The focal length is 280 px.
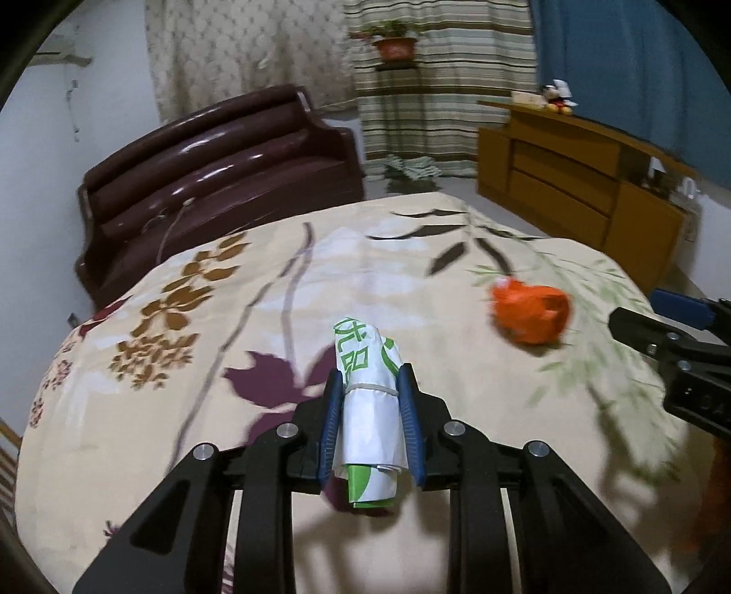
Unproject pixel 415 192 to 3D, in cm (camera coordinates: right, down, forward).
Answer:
(32.3, -82.0, 186.7)

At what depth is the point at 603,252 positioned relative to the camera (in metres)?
0.966

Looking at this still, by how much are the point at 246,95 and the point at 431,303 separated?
220.4 centimetres

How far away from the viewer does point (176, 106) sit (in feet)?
4.421

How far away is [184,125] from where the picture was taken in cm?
130.6

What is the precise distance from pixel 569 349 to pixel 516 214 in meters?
1.633

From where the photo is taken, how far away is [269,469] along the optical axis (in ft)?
0.197

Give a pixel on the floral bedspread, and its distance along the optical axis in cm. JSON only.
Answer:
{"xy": [256, 329], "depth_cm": 21.8}

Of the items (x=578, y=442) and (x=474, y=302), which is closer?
(x=578, y=442)

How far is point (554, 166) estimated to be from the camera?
1045mm

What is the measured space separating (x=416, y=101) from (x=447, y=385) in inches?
81.68

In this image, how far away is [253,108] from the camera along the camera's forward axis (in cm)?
154.1

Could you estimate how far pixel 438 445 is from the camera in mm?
74

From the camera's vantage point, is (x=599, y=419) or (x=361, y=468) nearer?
(x=361, y=468)

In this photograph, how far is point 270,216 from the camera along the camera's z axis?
1.474 m

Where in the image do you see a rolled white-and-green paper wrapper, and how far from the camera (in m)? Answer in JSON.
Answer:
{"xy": [368, 402], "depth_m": 0.105}

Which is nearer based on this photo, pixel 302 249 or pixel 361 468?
pixel 361 468

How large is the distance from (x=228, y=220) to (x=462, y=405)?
1523 millimetres

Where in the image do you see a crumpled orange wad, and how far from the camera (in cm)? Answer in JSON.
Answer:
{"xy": [532, 312], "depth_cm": 15.7}

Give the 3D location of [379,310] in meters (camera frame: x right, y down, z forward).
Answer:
(0.008, 0.003, 0.215)
